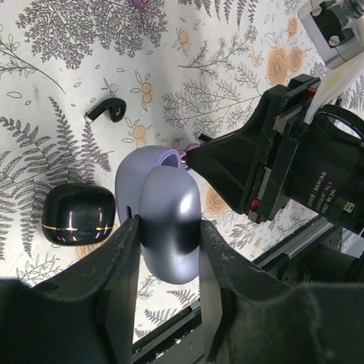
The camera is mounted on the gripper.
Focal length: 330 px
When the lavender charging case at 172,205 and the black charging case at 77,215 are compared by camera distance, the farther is the black charging case.
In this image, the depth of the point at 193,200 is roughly 5.4 inches.
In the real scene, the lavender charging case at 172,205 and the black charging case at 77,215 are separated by 4.4 inches, point to point.
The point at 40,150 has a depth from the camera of 8.7 inches.
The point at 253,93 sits 14.5 inches from the camera.
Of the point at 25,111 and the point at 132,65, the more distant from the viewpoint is the point at 132,65.
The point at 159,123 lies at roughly 11.3 inches from the camera.
